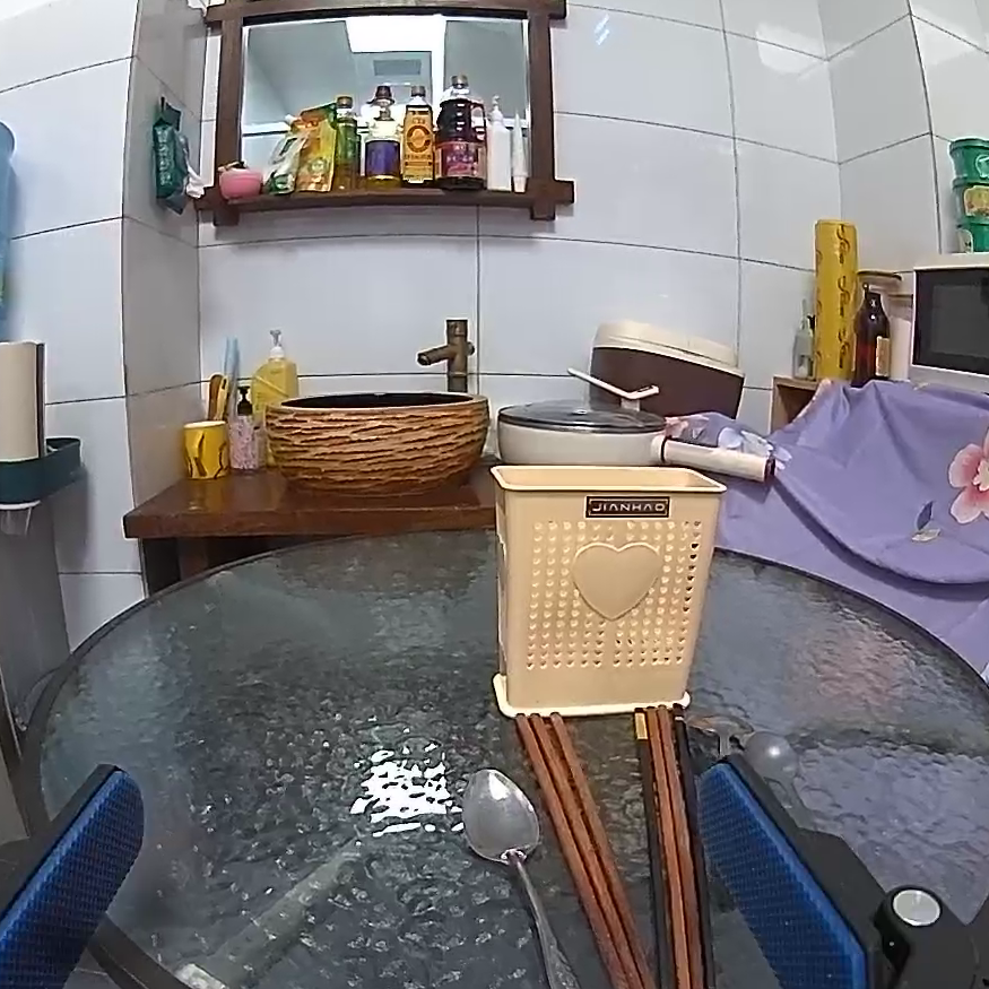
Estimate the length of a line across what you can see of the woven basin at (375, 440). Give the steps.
Physical span ≈ 35.4 cm
Edge pixels: (267, 447), (485, 441)
Apparent span = √((485 - 267)² + (447 - 441)²) = 218 px
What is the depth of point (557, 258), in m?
1.335
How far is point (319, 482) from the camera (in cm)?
108.4
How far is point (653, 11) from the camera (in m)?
1.139
